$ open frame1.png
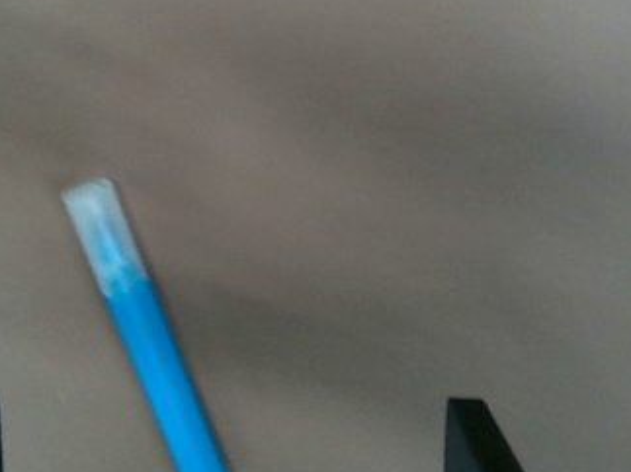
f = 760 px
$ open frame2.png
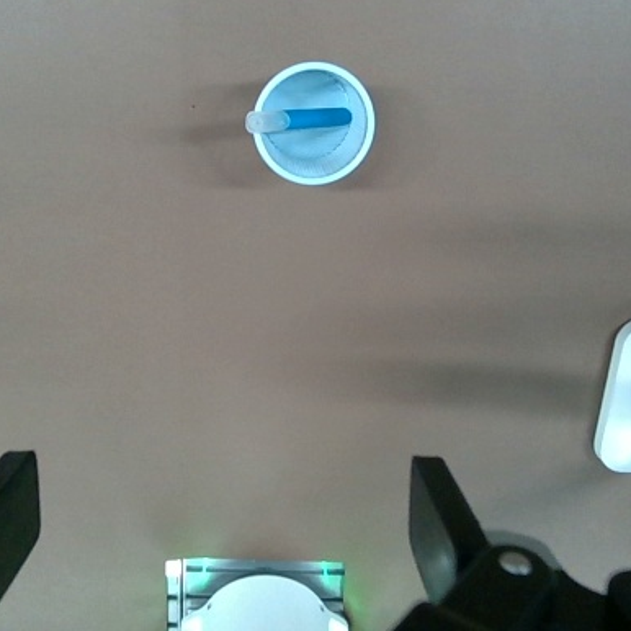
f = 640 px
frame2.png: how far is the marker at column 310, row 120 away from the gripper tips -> 376 mm
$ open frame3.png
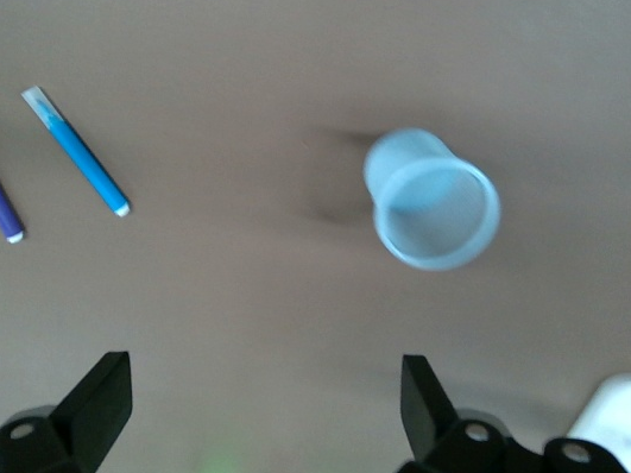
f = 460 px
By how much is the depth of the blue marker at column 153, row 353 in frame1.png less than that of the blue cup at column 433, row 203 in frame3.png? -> 187 mm
